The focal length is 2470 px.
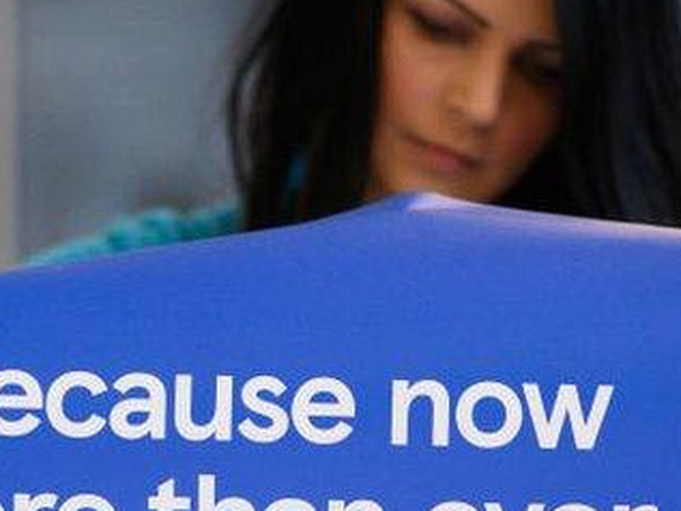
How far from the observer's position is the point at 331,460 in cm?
127

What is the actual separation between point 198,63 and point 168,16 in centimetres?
11

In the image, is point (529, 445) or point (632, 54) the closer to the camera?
point (529, 445)

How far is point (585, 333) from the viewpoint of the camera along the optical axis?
4.17 ft

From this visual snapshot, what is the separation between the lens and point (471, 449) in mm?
1273

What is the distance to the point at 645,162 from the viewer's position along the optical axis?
62.0 inches

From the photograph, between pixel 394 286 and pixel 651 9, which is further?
pixel 651 9

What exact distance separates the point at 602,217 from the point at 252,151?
0.27 meters

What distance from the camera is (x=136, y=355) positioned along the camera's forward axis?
1.28 m

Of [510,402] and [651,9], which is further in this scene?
[651,9]

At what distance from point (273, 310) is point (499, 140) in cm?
37

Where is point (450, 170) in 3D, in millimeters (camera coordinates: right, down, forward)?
(71, -55, 1617)

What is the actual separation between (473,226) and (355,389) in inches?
4.2

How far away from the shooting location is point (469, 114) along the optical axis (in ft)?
5.14

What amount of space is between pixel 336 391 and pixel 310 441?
3 cm

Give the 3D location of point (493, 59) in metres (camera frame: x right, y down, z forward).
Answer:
(0.10, -0.12, 1.57)

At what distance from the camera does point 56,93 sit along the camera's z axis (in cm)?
474

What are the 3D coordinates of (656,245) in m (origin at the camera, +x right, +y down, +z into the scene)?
(0.16, 0.00, 1.28)

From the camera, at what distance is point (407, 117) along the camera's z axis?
1613mm

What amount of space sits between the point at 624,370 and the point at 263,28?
53cm

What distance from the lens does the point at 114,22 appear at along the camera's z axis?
4.76 meters
